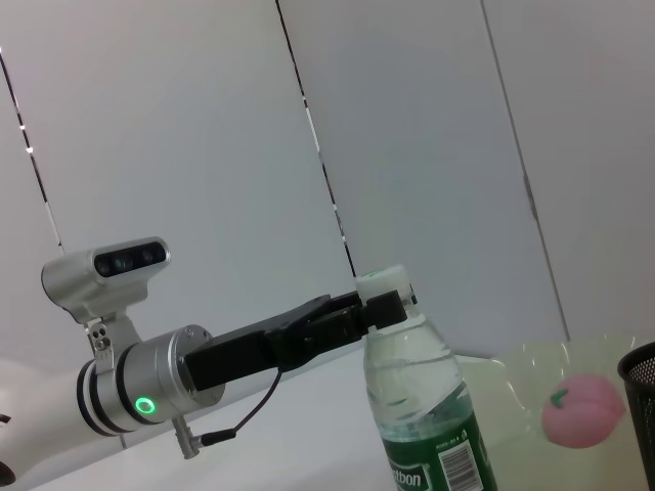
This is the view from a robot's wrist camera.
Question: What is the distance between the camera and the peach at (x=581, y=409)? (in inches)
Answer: 18.4 inches

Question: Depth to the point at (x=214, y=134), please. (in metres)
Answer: 0.906 metres

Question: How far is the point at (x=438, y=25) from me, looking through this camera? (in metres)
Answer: 0.682 metres

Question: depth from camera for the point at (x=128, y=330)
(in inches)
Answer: 17.5 inches

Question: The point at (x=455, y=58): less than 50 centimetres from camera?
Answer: No

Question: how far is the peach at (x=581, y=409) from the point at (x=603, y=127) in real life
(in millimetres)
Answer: 248 millimetres

